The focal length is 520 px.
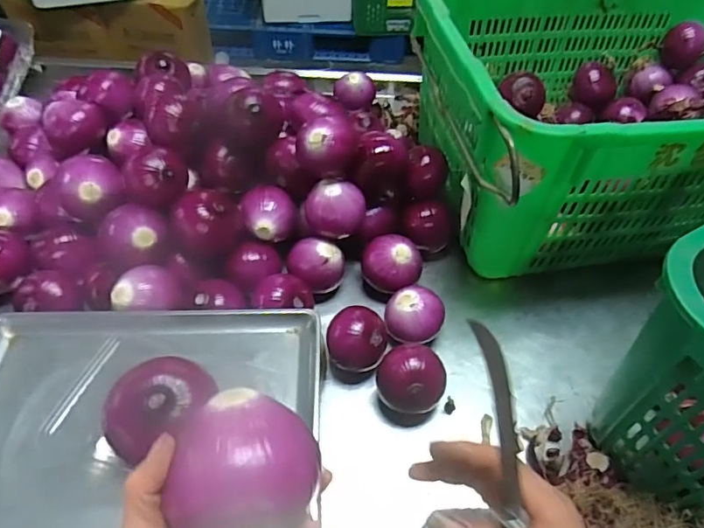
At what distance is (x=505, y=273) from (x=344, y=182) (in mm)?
258

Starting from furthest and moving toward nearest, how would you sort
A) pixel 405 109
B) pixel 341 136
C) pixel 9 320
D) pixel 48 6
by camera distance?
pixel 48 6 → pixel 405 109 → pixel 341 136 → pixel 9 320

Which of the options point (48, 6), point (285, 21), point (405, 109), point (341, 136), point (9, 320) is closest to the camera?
point (9, 320)

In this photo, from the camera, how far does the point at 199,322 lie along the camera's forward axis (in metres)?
0.576

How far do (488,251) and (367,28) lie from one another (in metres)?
1.767

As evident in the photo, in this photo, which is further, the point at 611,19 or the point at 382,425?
the point at 611,19

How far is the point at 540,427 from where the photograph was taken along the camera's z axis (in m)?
0.604

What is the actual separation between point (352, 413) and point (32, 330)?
0.355 meters

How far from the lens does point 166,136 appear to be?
68.6cm

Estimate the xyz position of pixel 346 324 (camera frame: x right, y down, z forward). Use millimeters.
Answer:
(-5, 74, 631)

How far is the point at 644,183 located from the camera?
23.40 inches

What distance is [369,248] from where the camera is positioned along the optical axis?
71.6 cm

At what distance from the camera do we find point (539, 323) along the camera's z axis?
2.323 ft

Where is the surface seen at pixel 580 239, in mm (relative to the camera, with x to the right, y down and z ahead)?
(303, -33, 668)

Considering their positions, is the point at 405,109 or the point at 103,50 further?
the point at 103,50

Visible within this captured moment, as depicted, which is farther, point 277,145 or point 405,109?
point 405,109

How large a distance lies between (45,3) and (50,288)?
1.595 meters

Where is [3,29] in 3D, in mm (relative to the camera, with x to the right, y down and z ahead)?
(-582, -394, 922)

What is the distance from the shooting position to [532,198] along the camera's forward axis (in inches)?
23.60

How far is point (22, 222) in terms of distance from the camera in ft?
2.403

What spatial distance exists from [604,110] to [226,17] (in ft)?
6.049

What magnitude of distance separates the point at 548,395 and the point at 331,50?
6.624ft

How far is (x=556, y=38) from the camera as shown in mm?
850
